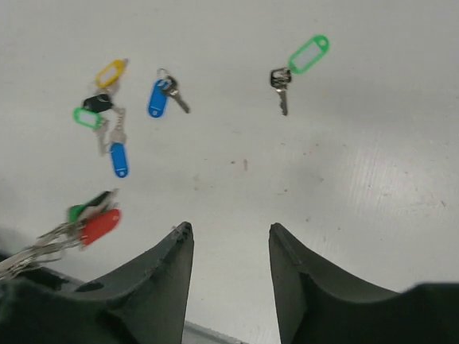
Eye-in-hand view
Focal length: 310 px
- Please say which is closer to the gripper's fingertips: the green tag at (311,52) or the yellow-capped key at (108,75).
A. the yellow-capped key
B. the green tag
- B.
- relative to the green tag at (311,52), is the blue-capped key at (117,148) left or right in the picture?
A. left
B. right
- A.
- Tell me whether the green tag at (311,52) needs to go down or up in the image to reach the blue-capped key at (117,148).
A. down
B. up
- A.
